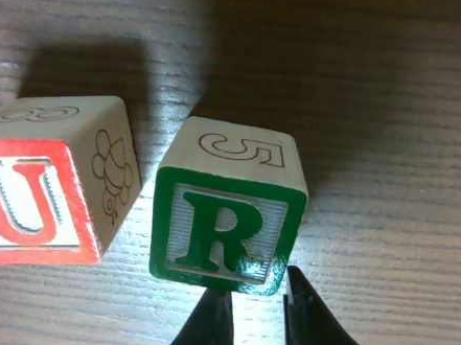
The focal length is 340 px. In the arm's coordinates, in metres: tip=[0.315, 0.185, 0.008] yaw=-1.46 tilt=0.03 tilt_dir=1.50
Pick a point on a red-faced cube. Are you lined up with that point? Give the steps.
Red-faced cube: at (30, 167)
Going straight down, the gripper lands at: (251, 256)
Gap right in the image ≈ -0.041 m
Gap up in the image ≈ 0.046 m
Image right, in the arm's axes = (cos(yaw), sin(yaw)) = (cos(-1.46), sin(-1.46)) = (0.111, -0.994)
Image up, in the arm's axes = (-sin(yaw), cos(yaw)) = (0.994, 0.111)
Move = gap right × image right + gap up × image up = -0.041 × (0.111, -0.994) + 0.046 × (0.994, 0.111) = (0.041, 0.046) m
New position = tip + move = (0.315, 0.185) + (0.041, 0.046) = (0.356, 0.231) m
Length of the move = √(0.041² + 0.046²) = 0.062 m
Lined up (within 0.02 m)? 0.062 ≥ 0.02, so no
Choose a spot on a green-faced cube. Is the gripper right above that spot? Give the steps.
Green-faced cube: at (230, 198)
Going straight down, the gripper lands at: (251, 256)
Gap right in the image ≈ -0.003 m
Gap up in the image ≈ 0.039 m
Image right, in the arm's axes = (cos(yaw), sin(yaw)) = (cos(-1.46), sin(-1.46)) = (0.111, -0.994)
Image up, in the arm's axes = (-sin(yaw), cos(yaw)) = (0.994, 0.111)
Move = gap right × image right + gap up × image up = -0.003 × (0.111, -0.994) + 0.039 × (0.994, 0.111) = (0.038, 0.007) m
New position = tip + move = (0.315, 0.185) + (0.038, 0.007) = (0.353, 0.192) m
Length of the move = √(0.038² + 0.007²) = 0.039 m
Lined up (within 0.02 m)? 0.039 ≥ 0.02, so no
